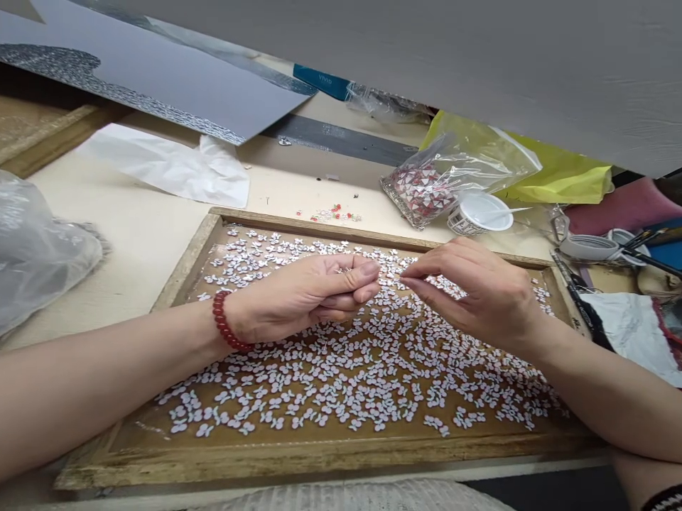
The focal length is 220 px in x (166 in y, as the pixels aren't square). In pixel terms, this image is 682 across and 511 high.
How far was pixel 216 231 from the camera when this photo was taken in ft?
0.837

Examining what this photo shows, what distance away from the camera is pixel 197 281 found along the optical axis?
0.760 feet

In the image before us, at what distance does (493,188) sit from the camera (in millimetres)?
245

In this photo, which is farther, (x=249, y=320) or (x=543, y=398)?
(x=543, y=398)

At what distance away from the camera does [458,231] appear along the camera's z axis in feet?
1.074

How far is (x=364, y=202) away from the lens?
0.323 m

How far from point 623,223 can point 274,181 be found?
0.580m

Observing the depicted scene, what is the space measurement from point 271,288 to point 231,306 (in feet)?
0.092

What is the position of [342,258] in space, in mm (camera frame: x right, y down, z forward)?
(2, 4, 202)

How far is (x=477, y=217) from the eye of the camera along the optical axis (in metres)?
0.330

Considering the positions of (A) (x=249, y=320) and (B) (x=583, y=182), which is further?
(B) (x=583, y=182)

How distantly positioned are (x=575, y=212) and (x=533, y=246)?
0.484 ft

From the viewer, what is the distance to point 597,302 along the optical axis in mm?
289

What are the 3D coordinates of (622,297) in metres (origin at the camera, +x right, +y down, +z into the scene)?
(0.414, 0.082, 0.293)

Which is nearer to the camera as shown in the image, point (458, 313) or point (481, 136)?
point (458, 313)

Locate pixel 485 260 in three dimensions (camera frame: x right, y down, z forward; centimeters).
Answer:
(10.2, 0.4, 14.9)

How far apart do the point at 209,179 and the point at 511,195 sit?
1.473 ft

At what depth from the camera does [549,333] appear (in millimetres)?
143

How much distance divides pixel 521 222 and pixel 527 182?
0.120 meters

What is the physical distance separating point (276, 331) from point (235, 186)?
236mm

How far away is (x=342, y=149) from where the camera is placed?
0.371 m
